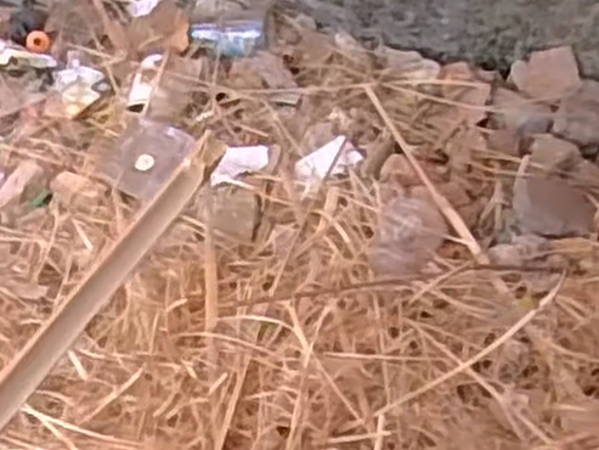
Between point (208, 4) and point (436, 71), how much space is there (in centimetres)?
37.3

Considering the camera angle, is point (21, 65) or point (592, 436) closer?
point (592, 436)

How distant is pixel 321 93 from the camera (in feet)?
4.235

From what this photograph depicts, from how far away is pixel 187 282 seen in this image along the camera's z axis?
100.0cm

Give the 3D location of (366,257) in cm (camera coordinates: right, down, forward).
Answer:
(7.5, 3.6, 104.7)

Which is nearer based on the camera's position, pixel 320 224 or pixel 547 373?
pixel 547 373

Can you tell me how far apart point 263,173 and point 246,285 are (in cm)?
20.5

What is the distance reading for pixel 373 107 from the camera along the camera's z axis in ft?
4.071

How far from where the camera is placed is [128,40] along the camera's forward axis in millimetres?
1381

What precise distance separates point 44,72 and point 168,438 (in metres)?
0.657

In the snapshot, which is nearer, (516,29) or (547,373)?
(547,373)

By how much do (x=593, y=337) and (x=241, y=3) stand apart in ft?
2.464

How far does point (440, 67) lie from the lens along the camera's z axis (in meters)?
1.311

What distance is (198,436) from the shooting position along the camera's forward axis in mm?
892

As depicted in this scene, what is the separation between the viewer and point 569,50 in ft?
4.240

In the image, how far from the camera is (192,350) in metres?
0.946

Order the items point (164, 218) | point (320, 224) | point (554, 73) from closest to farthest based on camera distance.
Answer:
point (164, 218) < point (320, 224) < point (554, 73)

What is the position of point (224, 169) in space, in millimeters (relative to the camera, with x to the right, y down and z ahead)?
(-97, -71, 1180)

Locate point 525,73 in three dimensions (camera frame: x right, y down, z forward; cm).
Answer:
(32.1, -21.5, 132.3)

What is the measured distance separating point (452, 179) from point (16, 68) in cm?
65.0

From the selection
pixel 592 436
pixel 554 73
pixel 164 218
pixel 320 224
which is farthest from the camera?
pixel 554 73

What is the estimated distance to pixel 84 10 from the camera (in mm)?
1431

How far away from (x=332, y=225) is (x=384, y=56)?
0.378 m
